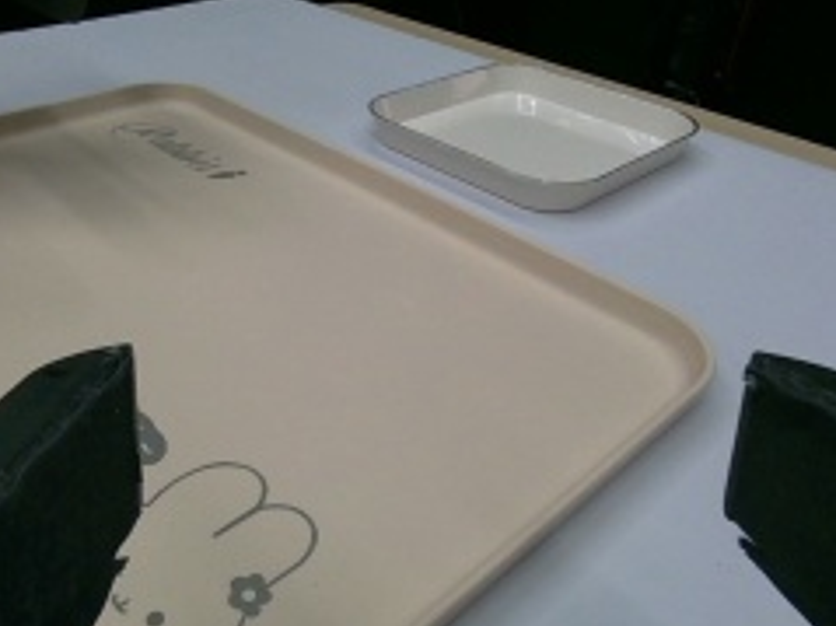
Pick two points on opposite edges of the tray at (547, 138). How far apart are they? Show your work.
True size: about 15.6 cm
Edge pixels: (389, 94), (644, 171)
Size in pixels = sqrt((644 - 389)^2 + (171 - 94)^2) = 266 px
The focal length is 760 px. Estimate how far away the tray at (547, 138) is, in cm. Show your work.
Depth = focal length * true size / size in pixels = 760 * 15.6 / 266 = 44.6 cm
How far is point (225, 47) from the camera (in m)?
0.572
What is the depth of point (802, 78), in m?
1.511
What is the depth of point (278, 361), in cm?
27.2
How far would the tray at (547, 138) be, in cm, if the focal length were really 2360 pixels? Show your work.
Depth = focal length * true size / size in pixels = 2360 * 15.6 / 266 = 138.4 cm
